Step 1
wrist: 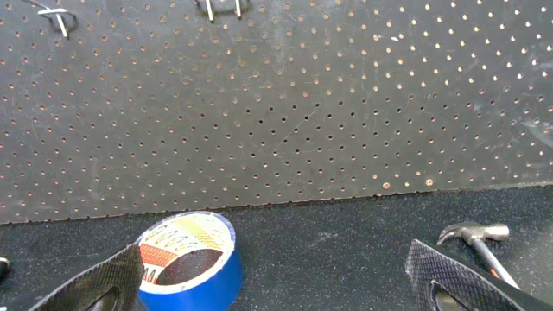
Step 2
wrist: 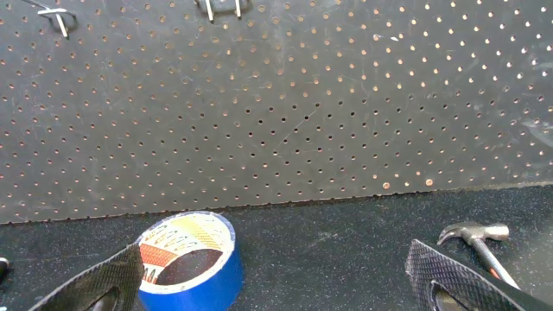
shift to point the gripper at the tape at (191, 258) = 8.8 centimetres to the left and 15.5 centimetres down.
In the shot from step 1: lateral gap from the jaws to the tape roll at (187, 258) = 9.2 centimetres to the left.
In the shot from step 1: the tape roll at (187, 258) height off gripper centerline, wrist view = 15.5 centimetres down.
